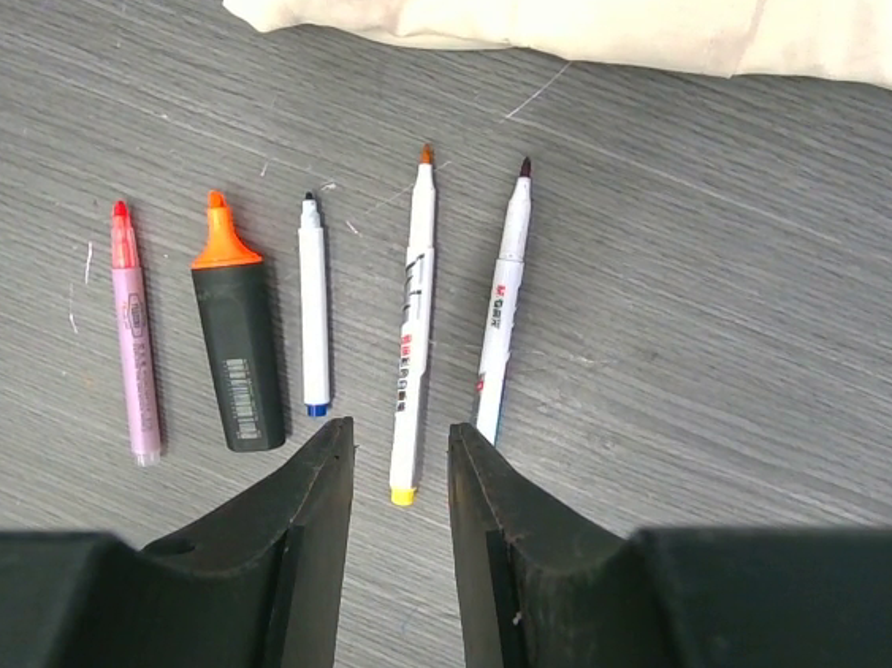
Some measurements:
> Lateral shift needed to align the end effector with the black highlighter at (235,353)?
6.3 centimeters to the left
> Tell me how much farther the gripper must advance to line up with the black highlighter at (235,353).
Around 7.0 centimeters
